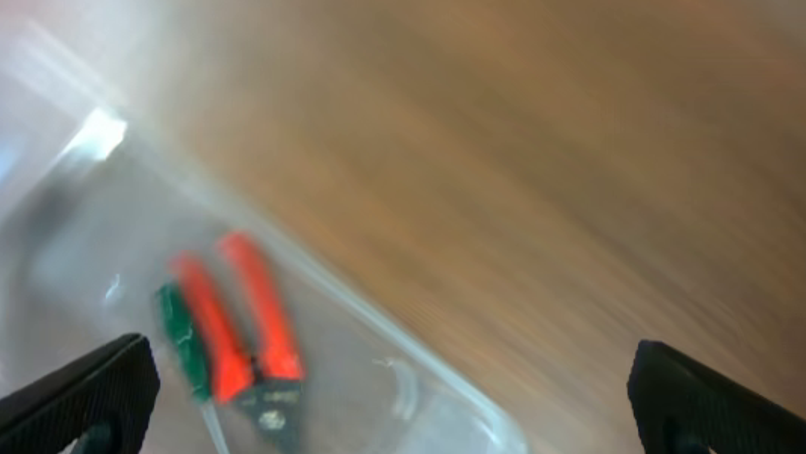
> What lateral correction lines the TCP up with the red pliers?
left by 0.084 m
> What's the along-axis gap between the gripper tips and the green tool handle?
0.164 m
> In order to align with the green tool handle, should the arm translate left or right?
left
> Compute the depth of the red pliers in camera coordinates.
0.301 m
